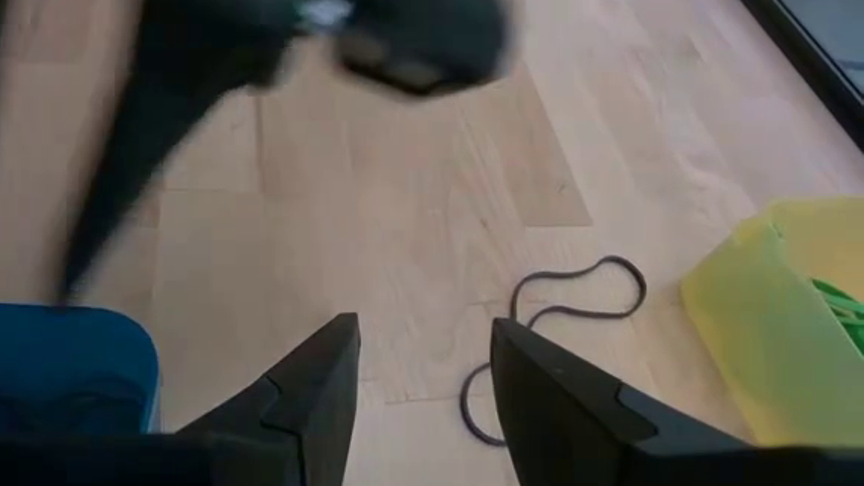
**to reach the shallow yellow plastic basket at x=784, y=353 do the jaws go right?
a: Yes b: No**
a

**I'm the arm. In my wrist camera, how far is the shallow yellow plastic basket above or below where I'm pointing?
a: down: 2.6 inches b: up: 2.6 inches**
a

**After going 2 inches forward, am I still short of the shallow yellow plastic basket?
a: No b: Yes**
b

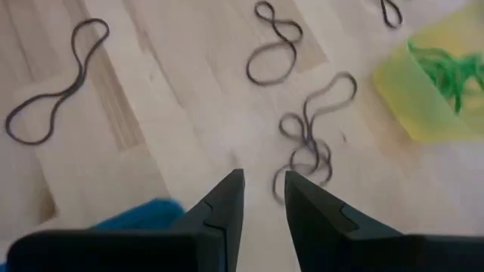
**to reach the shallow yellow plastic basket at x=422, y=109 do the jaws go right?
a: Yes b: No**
a

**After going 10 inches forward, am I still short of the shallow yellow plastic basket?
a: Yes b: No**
b

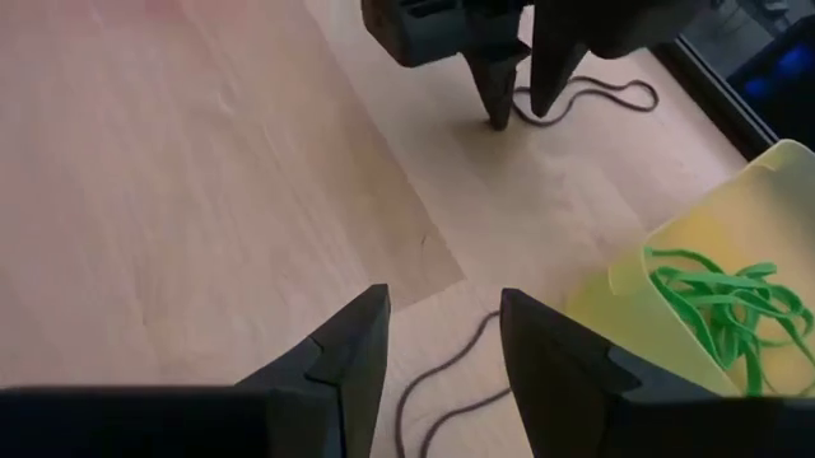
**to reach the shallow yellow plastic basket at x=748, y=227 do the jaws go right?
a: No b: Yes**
b

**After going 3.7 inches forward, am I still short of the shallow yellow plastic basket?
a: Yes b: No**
a

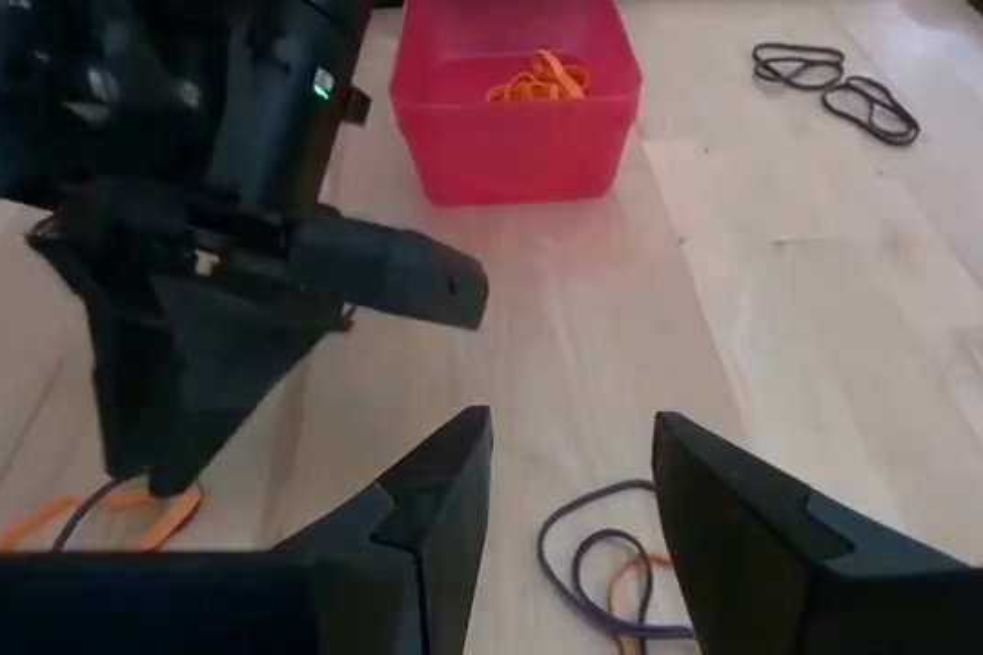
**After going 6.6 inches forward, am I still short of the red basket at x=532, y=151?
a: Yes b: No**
a

